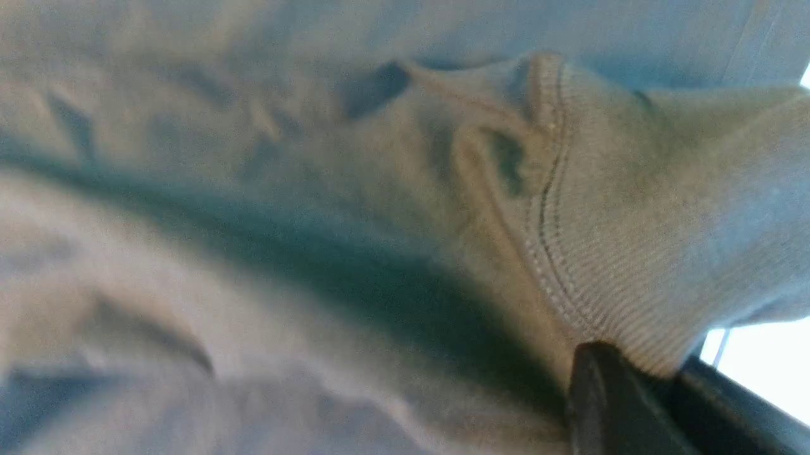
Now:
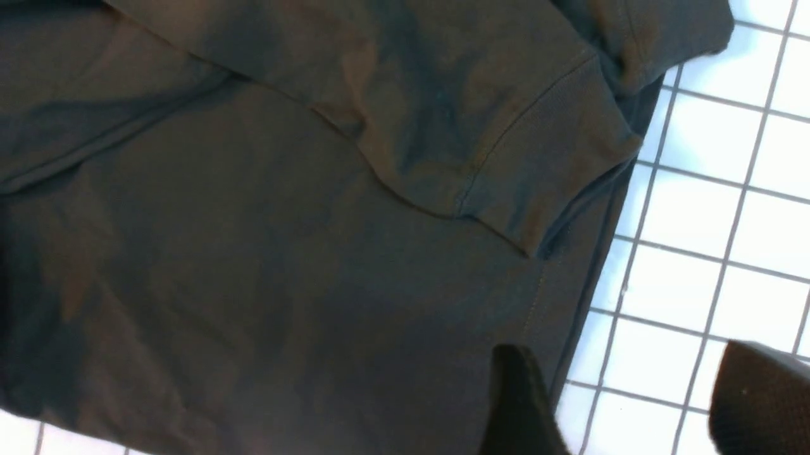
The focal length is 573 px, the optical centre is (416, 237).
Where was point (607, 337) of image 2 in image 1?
out of view
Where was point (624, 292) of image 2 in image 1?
out of view
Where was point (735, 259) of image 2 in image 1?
out of view
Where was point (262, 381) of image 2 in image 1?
out of view
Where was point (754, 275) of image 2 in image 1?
out of view
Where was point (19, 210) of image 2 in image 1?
out of view
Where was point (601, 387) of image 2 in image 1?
out of view
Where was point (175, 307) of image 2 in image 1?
out of view
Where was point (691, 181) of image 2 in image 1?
out of view
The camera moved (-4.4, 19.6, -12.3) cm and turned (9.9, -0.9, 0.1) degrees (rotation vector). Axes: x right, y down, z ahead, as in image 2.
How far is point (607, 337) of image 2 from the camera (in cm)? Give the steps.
In image 1: out of view, so can't triangulate
Depth by eye ~ 30.1 cm
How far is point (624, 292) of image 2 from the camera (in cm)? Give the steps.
In image 1: out of view, so can't triangulate
Depth by eye ~ 29.9 cm
